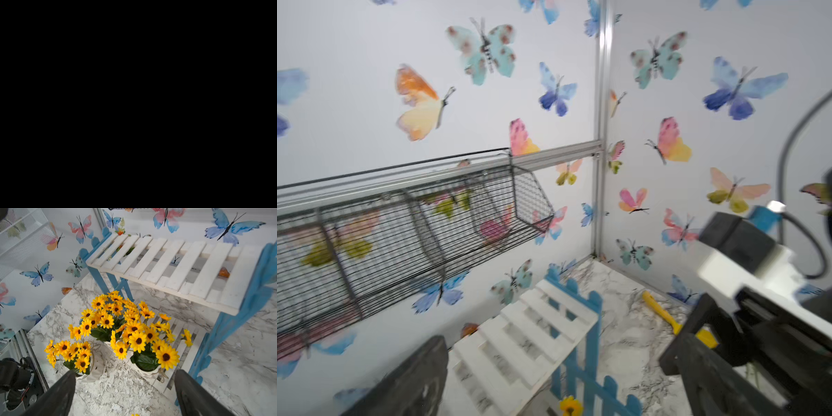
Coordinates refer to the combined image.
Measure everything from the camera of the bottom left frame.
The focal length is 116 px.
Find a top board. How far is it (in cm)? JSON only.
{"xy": [180, 267], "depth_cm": 17.0}
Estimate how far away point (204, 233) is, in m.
0.418
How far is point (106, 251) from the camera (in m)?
0.254
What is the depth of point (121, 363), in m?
0.402
